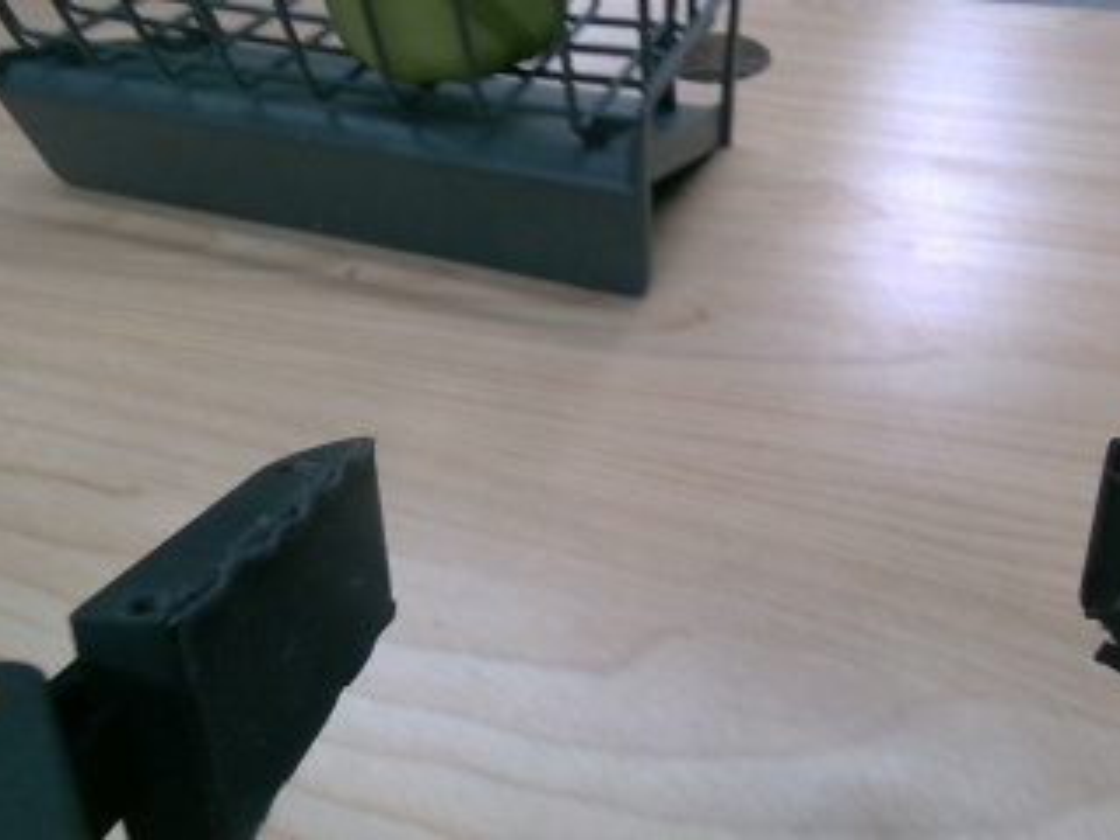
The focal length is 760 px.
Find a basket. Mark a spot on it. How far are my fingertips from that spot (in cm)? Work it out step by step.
Where the fingertips would meet: at (730, 463), depth ≈ 11.2 cm
Basket: at (351, 173), depth ≈ 22.9 cm
Forward = object depth - fingertip depth = 22.9 - 11.2 = 11.7 cm
Right of the fingertips ≈ -10.5 cm
Down from the fingertips ≈ -8.1 cm
Distance = sqrt(forward^2 + right^2 + down^2) = sqrt(11.7^2 + (-10.5)^2 + (-8.1)^2) = 17.7 cm
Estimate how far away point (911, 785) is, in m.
0.137
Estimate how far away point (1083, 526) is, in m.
0.171
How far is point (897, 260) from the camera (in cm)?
23.5
